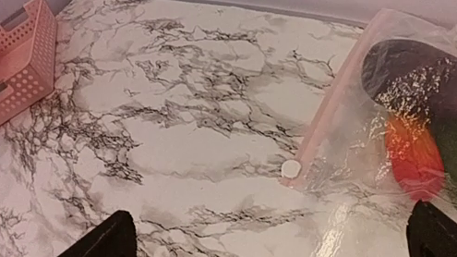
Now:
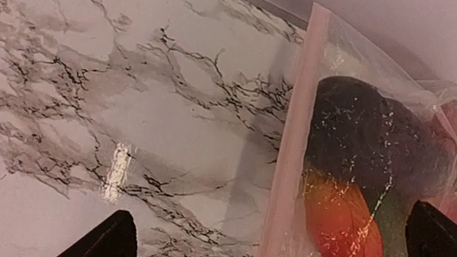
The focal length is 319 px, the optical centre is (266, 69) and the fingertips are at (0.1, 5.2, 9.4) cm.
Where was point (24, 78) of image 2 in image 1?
[212, 83]
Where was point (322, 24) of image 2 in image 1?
[382, 18]
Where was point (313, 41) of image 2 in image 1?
[371, 28]
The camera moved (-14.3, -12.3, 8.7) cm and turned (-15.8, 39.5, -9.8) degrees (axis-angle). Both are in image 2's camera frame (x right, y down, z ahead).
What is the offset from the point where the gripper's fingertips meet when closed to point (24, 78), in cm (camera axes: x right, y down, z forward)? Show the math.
In image 1: (212, 83)
Lens distortion: significant, but it mostly cancels in the depth
Corrected for the turn = (212, 83) rotated by (15.8, -39.5, 9.8) degrees = (-106, -69)
Disparity in y = -69 − 78 = -147 px
Pixels from centre = -69 − 69 = -138 px
Depth = (focal length × move down − pixels from centre × move ahead) ÷ disparity = (319 × (-12.3) − (-138) × 8.7) ÷ (-147) = (-3923.7 − (-1200.6)) ÷ (-147) = -2723.1 ÷ (-147) = 18.5 cm
Right of the camera ≈ -17.5 cm
Down from the camera ≈ 0.6 cm
Offset = (right, down, depth) − fingertips = (-17.5, 0.6, 18.5) − (0.1, 5.2, 9.4) = (-17.6, -4.6, 9.1) cm
Between the fingers? no
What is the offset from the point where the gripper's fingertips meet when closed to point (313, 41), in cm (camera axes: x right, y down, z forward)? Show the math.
In image 1: (371, 28)
Lens distortion: small
Corrected for the turn = (371, 28) rotated by (15.8, -39.5, 9.8) degrees = (156, -71)
Disparity in x = 156 − 313 = -157 px
Pixels from centre = 156 − 266 = -110 px
Depth = (focal length × move right − pixels from centre × move ahead) ÷ disparity = (319 × (-14.3) − (-110) × 8.7) ÷ (-157) = (-4561.7 − (-957)) ÷ (-157) = -3604.7 ÷ (-157) = 23.0 cm
Right of the camera = (x − centre x) × depth ÷ focal length = (313 − 266) × 23.0 ÷ 319 = 3.4 cm
Down from the camera = (y − centre y) × depth ÷ focal length = (41 − 69) × 23.0 ÷ 319 = -2.0 cm
Offset = (right, down, depth) − fingertips = (3.4, -2.0, 23.0) − (0.1, 5.2, 9.4) = (3.3, -7.2, 13.6) cm
Between the fingers? no
